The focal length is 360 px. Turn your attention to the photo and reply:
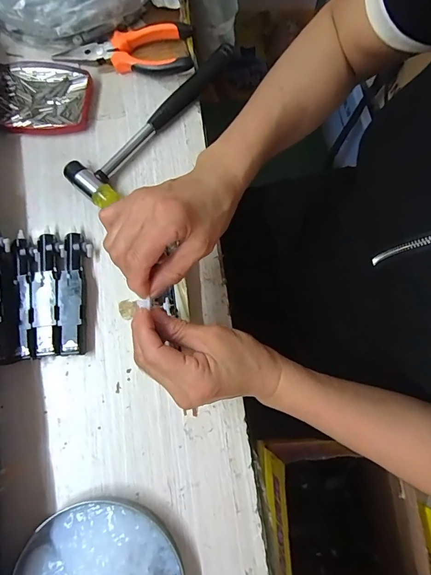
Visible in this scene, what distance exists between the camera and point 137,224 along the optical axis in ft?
0.820

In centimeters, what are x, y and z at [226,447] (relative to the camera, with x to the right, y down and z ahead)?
(1.0, 14.8, 33.5)

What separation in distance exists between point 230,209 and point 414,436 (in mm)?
222

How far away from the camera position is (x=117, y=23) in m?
0.403

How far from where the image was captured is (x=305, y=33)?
0.327 meters

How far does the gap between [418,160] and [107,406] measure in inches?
15.07

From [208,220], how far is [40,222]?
0.728ft

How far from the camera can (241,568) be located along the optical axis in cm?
31.7

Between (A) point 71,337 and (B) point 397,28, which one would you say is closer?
(B) point 397,28

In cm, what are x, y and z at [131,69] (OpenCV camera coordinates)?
(-9.5, -24.6, 40.9)

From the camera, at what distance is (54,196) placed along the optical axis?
395 mm

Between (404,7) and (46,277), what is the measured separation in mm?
360

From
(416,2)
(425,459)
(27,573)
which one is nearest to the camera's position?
(416,2)

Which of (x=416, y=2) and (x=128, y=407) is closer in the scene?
(x=416, y=2)

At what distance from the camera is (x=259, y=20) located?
2.997 ft

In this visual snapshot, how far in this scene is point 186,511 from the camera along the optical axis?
32.6 cm

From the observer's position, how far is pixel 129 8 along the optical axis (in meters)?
0.388

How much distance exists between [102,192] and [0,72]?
0.200m

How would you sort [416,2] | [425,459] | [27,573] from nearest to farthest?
[416,2]
[425,459]
[27,573]

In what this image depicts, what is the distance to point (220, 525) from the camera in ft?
1.056

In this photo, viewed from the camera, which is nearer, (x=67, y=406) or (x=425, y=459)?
(x=425, y=459)

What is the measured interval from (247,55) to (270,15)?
10.0cm

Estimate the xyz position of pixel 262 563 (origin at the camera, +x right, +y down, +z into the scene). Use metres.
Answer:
(0.041, 0.240, 0.315)
